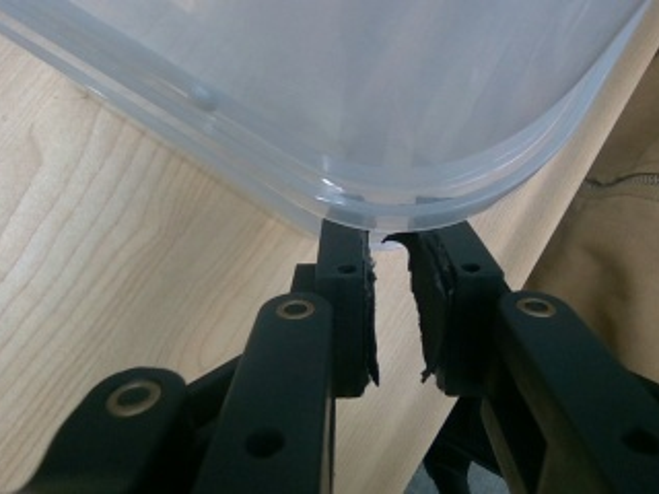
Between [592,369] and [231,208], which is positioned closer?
[592,369]

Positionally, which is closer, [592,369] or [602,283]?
[592,369]

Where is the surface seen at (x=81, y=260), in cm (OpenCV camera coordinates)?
(-11.9, 0.6, 22.2)

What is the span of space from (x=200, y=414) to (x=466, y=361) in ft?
0.16

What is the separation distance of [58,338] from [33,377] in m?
0.02

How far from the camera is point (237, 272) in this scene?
232mm

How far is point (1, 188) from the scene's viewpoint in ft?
0.71

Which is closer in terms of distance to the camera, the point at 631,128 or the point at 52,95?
the point at 52,95

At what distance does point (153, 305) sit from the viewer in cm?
22.7

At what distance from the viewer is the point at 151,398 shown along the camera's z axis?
6.2cm

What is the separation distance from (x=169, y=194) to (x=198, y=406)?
177 millimetres

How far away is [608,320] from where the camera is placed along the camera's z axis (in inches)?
9.44

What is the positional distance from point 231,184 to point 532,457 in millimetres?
194

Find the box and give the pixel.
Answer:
(332,91)

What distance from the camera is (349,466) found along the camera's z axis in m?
0.24

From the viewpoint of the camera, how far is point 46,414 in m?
0.22

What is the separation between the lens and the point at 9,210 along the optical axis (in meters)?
0.22

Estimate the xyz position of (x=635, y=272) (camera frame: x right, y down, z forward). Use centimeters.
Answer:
(16.3, 1.4, 22.7)
